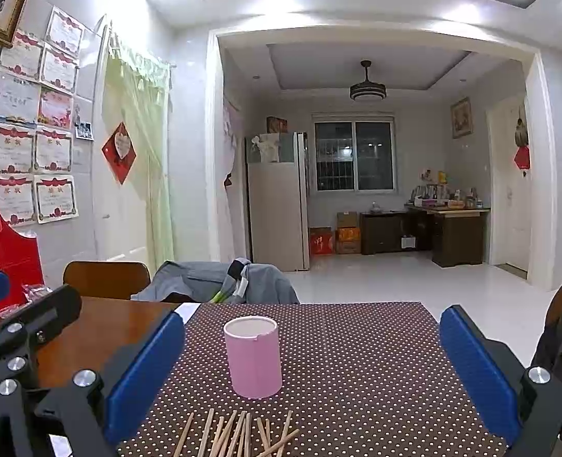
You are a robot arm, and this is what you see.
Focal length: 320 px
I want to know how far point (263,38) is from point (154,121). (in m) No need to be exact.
roughly 1.28 m
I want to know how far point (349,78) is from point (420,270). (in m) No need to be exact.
roughly 2.73 m
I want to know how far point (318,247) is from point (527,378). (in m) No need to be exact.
roughly 4.73 m
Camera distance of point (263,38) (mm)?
roughly 2625 mm
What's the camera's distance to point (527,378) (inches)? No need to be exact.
roughly 2 in
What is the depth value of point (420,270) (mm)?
roughly 3664 mm
